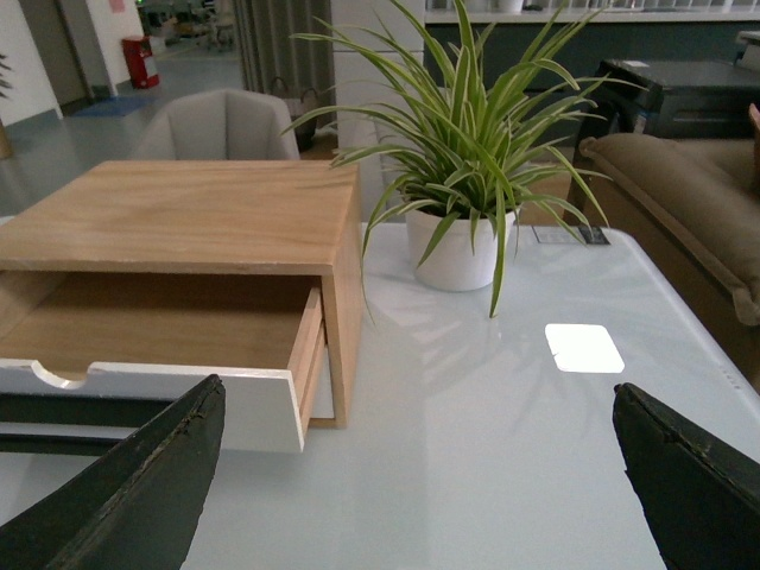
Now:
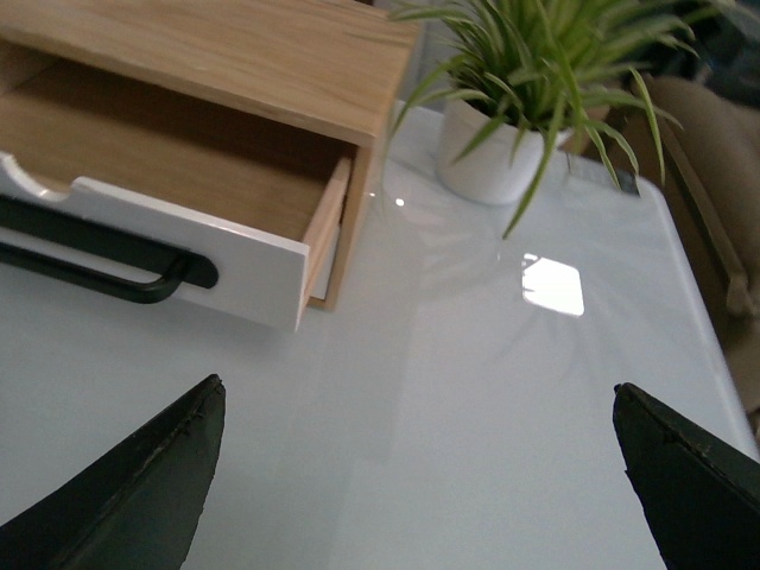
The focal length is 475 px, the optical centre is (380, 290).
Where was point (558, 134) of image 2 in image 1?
[506, 215]
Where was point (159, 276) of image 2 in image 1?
hidden
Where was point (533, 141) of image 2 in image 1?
[487, 227]
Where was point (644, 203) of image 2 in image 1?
[616, 249]
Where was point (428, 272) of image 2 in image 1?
[428, 367]
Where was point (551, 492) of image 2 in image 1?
[603, 554]
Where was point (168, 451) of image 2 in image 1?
on the gripper
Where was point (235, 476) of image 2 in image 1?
out of view
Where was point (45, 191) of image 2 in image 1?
[67, 382]
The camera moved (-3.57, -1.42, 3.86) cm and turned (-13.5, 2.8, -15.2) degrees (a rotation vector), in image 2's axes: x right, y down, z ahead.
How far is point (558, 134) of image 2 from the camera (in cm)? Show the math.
Same point in image 1: (506, 215)
Lens distortion: small
Without the rotation = (506, 215) rotated by (13.5, -2.8, 15.2) degrees = (519, 132)
Shift in x = 519 - 558 = -39 px
Pixels from centre = 519 - 380 = 139 px
Depth = (focal length · move right - pixels from centre · move ahead) / shift = (475 · (-3.57) - 139 · 3.86) / (-39) = (-1695.75 - 536.54) / (-39) = -2232.29 / (-39) = 57.2 cm
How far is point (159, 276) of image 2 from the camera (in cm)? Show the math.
Same point in image 1: hidden, so can't triangulate
Depth ≈ 29.0 cm
